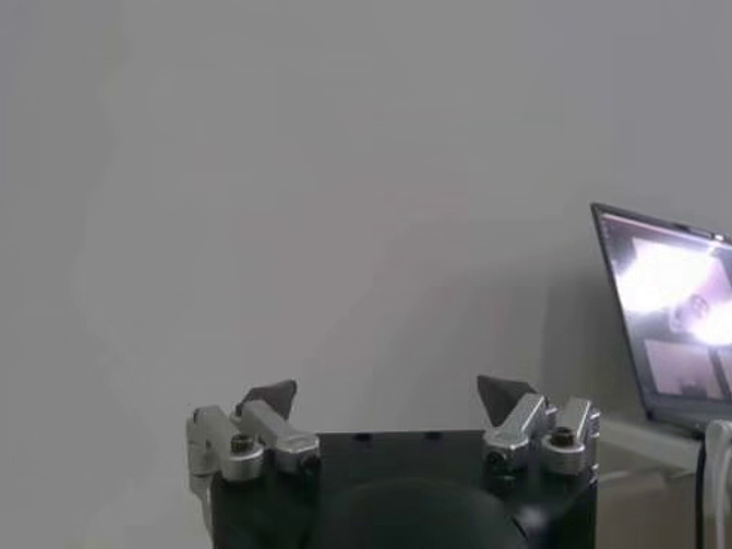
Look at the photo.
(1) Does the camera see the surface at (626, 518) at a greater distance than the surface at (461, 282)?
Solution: No.
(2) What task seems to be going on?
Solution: No clear task; the gripper is empty
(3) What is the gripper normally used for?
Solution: It is used for grasping and holding objects.
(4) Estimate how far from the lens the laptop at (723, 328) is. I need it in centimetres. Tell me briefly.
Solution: It's 56.5 centimeters away.
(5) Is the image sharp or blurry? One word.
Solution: Blurry
